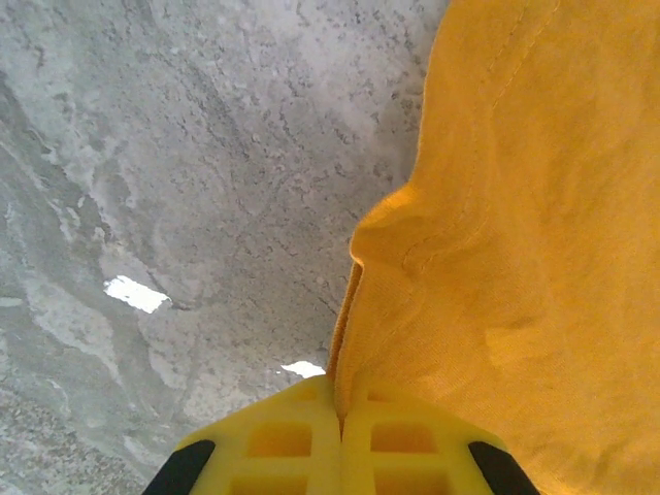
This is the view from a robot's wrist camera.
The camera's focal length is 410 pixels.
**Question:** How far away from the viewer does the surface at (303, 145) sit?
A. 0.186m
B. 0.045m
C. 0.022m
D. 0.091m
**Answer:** D. 0.091m

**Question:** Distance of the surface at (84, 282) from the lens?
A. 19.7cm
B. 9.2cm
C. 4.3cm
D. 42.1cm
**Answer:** B. 9.2cm

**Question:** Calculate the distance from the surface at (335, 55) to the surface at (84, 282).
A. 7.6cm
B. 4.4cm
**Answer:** A. 7.6cm

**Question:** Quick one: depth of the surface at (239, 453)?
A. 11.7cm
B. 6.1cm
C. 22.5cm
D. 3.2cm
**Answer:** B. 6.1cm

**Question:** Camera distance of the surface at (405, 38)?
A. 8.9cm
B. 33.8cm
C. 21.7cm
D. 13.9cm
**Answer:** A. 8.9cm

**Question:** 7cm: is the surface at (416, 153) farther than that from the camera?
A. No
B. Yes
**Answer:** B. Yes

